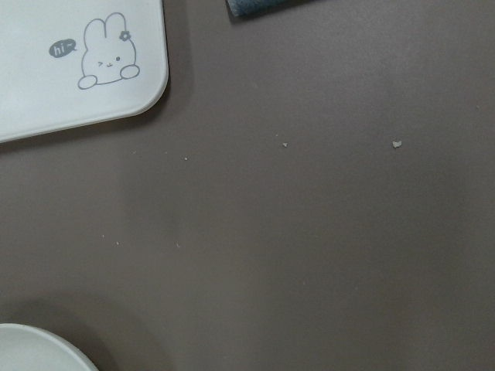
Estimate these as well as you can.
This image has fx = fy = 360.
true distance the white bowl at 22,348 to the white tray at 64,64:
0.243 metres.
